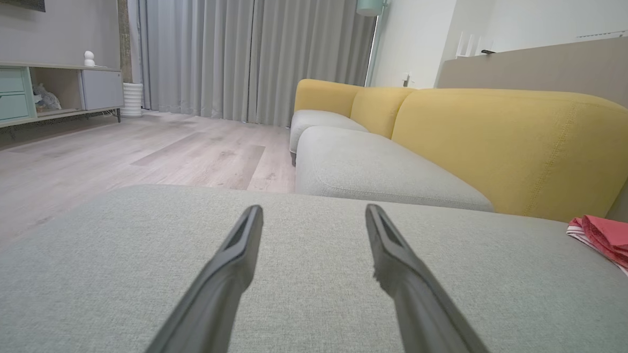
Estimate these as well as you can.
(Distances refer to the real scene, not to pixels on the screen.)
Any idea how far point column 92, row 213 is from point column 162, row 137? Tell me briefly. approx 215.8 cm
How long would a straight line from point column 309, row 225 to point column 193, row 5 be? Tell me briefly. About 386.8 cm.
Which is farther out, point column 309, row 225 or point column 162, row 137? Tell me briefly. Point column 162, row 137, it's more distant.
Checking: how far is point column 193, row 5 from my camera right now? Tell me briefly. Roughly 322.1 cm from the viewpoint.
Point column 316, row 205 or point column 471, row 178: which one is nearer the camera? Tell me briefly. Point column 316, row 205, I think.
What is the distance between point column 316, row 205 and point column 201, row 39, measured point to point? Tell me briefly. Just about 369.3 cm.
Point column 201, row 39 — depth? Tell me briefly. Depth: 334.9 cm.
